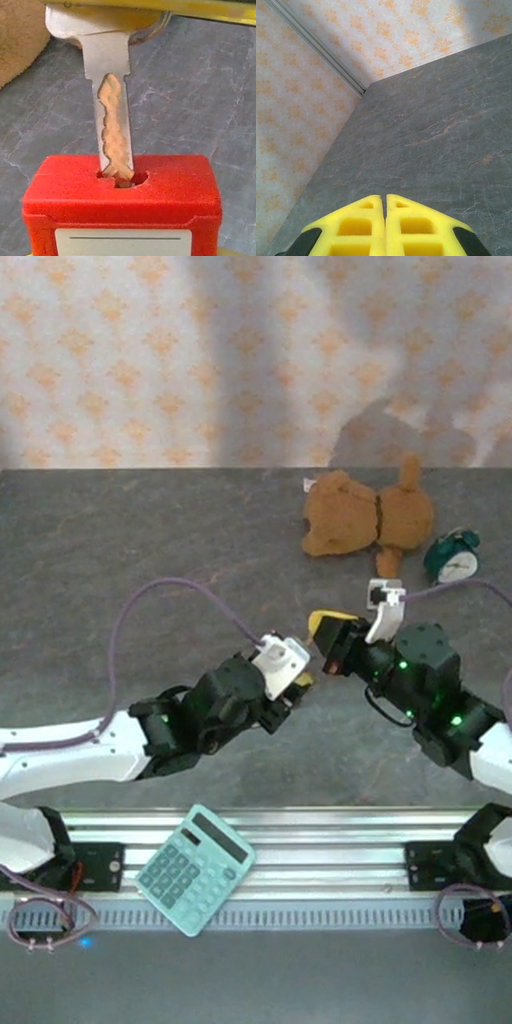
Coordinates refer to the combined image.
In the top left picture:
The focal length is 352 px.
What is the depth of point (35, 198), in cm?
7.0
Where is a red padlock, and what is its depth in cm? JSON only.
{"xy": [123, 238], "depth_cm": 7.0}
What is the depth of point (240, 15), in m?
0.051
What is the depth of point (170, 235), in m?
0.069
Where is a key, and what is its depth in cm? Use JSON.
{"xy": [111, 96], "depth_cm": 7.5}
